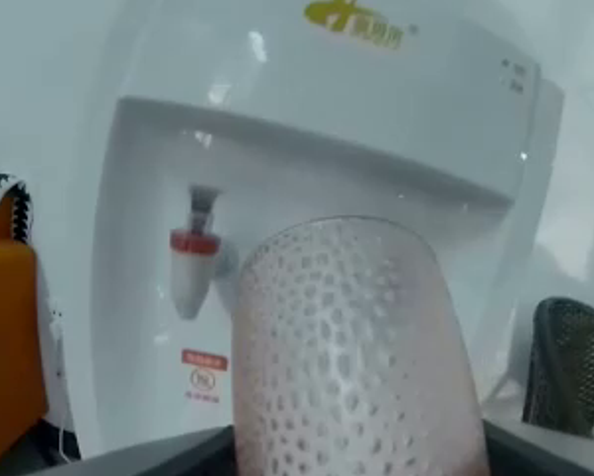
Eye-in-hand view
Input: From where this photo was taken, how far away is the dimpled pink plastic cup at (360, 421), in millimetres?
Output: Along the camera's viewing axis, the dimpled pink plastic cup at (360, 421) is 50mm out.
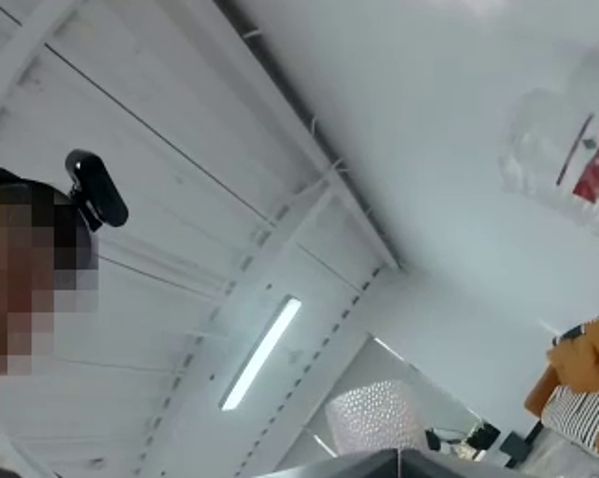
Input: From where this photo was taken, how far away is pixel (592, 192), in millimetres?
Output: Along the camera's viewing axis, pixel (592, 192) is 385mm out.
